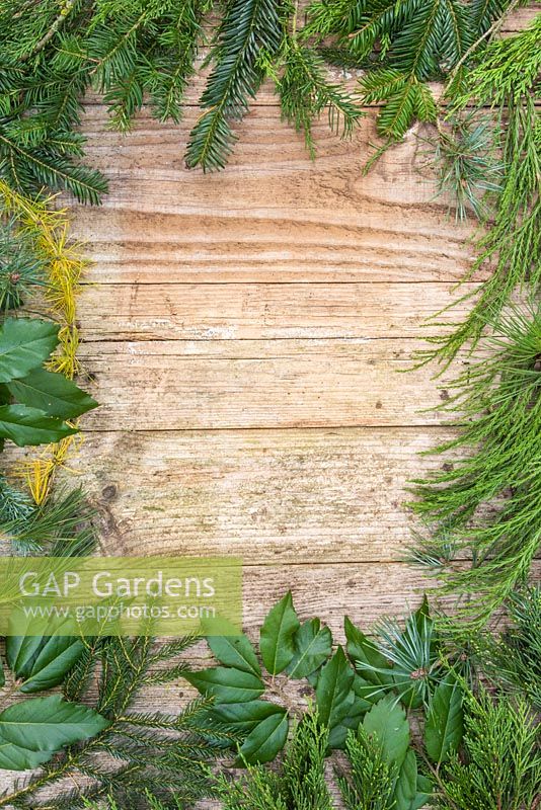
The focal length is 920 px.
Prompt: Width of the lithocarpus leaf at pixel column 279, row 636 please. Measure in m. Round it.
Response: 0.04m

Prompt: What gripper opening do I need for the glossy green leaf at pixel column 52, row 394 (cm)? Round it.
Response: 5cm

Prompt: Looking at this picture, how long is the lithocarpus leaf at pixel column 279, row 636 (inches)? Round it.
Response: 4in

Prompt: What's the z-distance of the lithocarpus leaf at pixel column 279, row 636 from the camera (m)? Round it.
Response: 1.14m

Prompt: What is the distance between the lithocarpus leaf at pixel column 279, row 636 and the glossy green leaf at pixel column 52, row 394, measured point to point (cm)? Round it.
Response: 40cm

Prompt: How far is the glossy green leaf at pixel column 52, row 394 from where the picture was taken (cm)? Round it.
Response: 107cm

